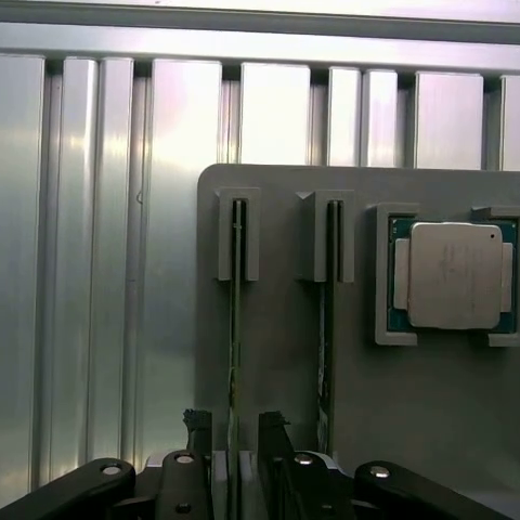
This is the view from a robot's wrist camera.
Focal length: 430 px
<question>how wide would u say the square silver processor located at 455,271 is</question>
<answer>Around 1.5 in</answer>
